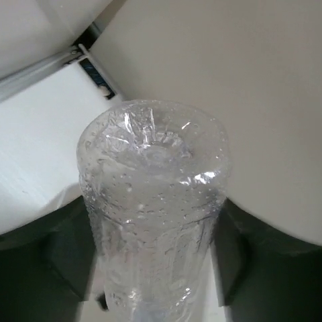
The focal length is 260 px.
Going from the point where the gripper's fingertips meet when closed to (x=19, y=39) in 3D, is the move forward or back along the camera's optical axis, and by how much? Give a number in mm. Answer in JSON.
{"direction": "forward", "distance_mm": 275}

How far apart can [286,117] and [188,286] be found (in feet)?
1.508

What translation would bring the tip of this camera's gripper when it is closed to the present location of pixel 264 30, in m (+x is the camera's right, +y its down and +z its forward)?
(0.173, -0.235, 0.282)

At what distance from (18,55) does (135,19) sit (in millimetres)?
239

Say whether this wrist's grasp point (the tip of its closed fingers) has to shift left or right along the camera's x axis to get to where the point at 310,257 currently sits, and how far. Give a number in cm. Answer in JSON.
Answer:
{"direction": "right", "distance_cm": 2.8}

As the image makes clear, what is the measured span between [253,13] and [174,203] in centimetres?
43.5

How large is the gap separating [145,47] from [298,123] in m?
0.351

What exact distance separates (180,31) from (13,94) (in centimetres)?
34.8

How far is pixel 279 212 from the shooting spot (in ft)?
2.186

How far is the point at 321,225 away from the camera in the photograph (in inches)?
24.42

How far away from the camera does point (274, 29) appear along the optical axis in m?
0.422

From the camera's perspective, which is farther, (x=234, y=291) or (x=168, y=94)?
(x=168, y=94)

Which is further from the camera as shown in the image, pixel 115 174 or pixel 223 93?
pixel 223 93

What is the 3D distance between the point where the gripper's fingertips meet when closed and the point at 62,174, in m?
0.427

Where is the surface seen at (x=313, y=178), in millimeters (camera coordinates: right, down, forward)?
(325, 37, 555)

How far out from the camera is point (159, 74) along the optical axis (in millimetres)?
598

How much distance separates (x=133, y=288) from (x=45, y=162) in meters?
0.445

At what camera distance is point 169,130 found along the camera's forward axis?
0.431 feet

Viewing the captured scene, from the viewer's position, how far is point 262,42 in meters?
0.444

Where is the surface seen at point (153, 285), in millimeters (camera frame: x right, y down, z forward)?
(-4, 59, 124)

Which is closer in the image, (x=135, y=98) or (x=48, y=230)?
(x=48, y=230)

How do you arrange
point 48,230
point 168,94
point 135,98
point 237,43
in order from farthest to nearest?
point 135,98 → point 168,94 → point 237,43 → point 48,230

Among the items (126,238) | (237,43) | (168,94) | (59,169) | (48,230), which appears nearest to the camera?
(48,230)

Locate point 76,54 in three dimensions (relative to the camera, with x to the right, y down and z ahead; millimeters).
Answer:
(-205, -258, 641)

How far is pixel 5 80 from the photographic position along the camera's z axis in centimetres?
52.2

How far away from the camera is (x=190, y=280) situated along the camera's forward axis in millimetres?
131

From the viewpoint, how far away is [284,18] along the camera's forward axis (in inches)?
16.02
